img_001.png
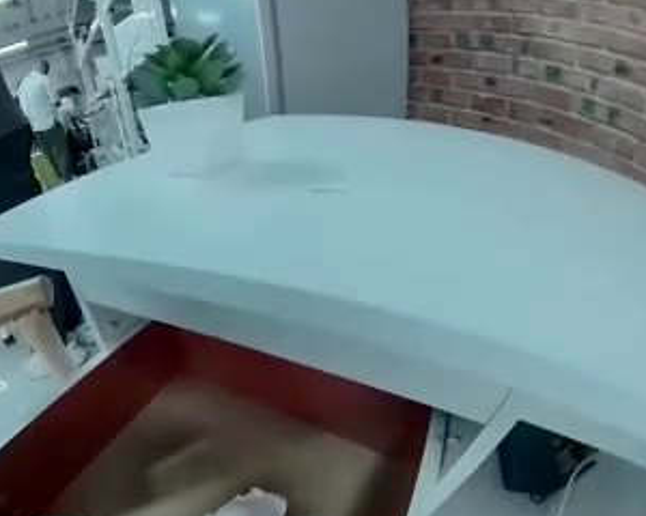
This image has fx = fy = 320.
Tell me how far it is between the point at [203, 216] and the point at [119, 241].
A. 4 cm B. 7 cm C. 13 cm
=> A
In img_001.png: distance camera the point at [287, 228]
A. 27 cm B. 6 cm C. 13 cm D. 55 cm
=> C
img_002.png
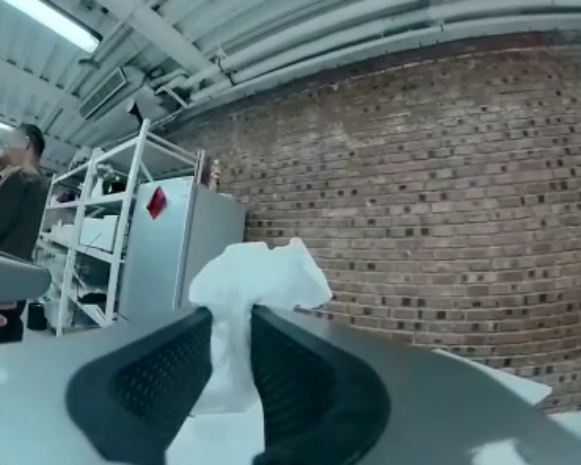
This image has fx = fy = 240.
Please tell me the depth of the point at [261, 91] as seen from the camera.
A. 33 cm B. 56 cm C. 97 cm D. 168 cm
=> D
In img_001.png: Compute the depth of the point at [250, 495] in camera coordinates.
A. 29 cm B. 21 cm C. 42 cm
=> B
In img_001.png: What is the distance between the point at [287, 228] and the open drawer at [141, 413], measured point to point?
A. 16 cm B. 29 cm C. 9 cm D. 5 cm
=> B
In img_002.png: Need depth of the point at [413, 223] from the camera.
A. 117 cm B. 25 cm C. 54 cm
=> A
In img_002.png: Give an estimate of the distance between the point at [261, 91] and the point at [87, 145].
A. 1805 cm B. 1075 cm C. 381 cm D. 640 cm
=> C
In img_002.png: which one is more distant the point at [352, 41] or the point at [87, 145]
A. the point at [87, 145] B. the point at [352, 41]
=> A
